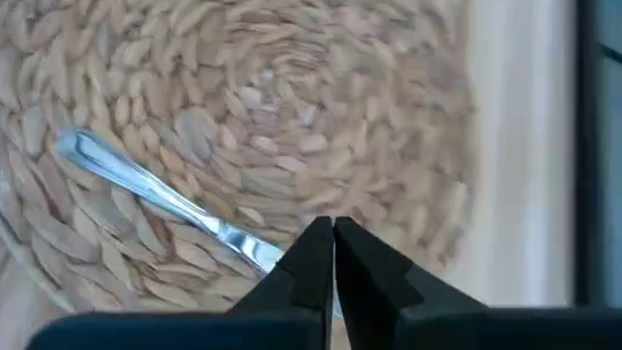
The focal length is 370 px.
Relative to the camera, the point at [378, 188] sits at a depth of 286 millimeters.
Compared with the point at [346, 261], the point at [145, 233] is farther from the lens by 136 millimeters.
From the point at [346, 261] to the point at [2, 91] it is 240 millimeters.
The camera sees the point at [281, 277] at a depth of 69 millimeters.
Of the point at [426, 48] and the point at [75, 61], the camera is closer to the point at [75, 61].
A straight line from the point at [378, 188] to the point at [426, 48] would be 135 millimeters long.
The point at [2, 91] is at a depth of 213 millimeters.
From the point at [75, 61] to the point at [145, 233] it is 119 millimeters.
